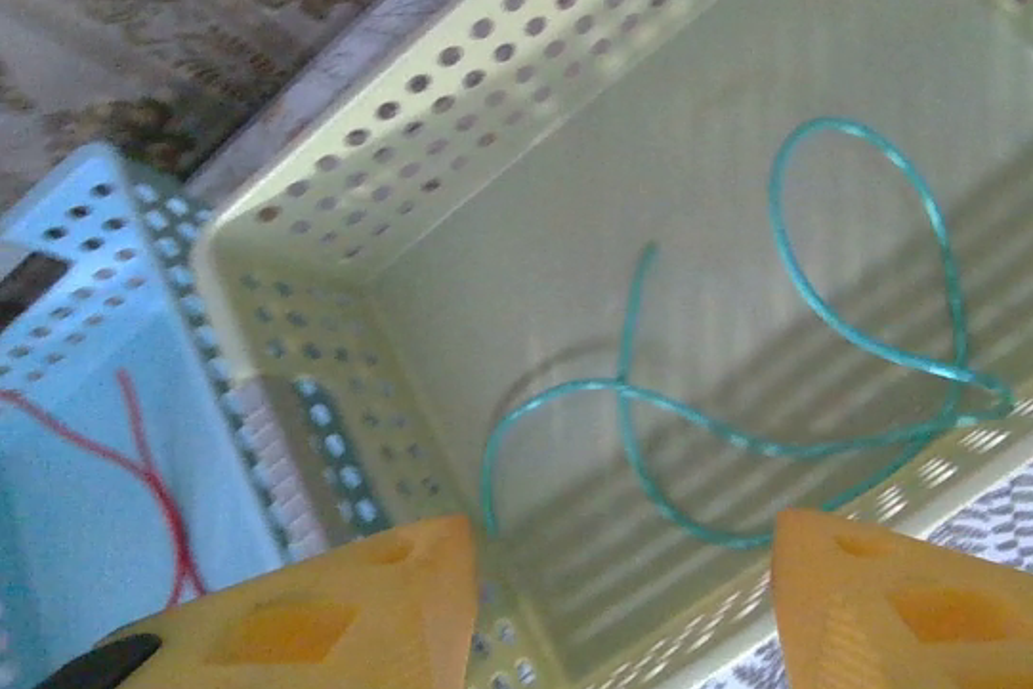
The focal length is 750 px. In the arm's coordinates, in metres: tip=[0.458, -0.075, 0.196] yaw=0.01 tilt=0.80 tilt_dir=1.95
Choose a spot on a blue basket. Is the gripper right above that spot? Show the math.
Blue basket: pixel (84, 544)
Spot straight below the gripper: (804, 511)
Gap right in the image ~ -0.335 m
Gap up in the image ~ -0.012 m
Image right, in the arm's axes = (cos(yaw), sin(yaw)) = (cos(0.01), sin(0.01)) = (1.000, 0.010)
Image up, in the arm's axes = (-sin(yaw), cos(yaw)) = (-0.010, 1.000)
Move = gap right * image right + gap up * image up = -0.335 * (1.000, 0.010) + (-0.012) * (-0.010, 1.000) = (-0.335, -0.015) m
Goal = tip + move = (0.458, -0.075) + (-0.335, -0.015) = (0.123, -0.090) m
Distance to move = sqrt((-0.335)**2 + (-0.015)**2) = 0.335 m
Lined up (within 0.02 m)? 0.335 >= 0.02, so no
